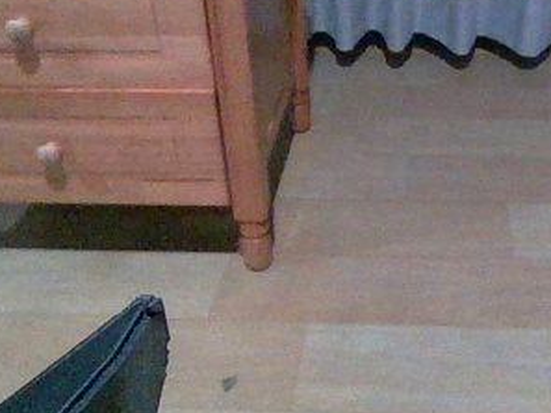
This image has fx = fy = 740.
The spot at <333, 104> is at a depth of 1.309 meters.
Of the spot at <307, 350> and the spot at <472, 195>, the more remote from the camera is the spot at <472, 195>.
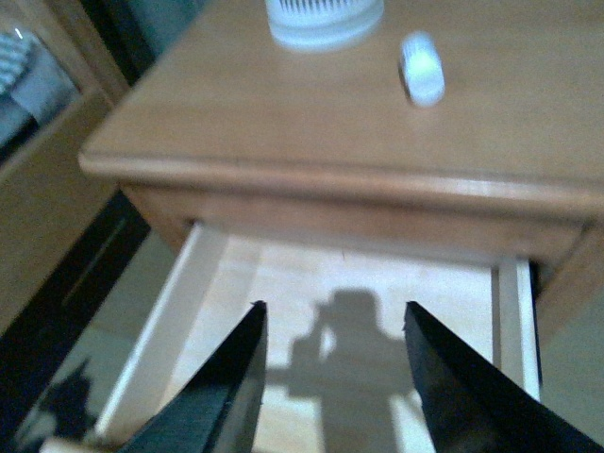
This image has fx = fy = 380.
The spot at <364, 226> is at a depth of 0.332 meters.
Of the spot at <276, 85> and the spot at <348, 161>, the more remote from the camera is the spot at <276, 85>.
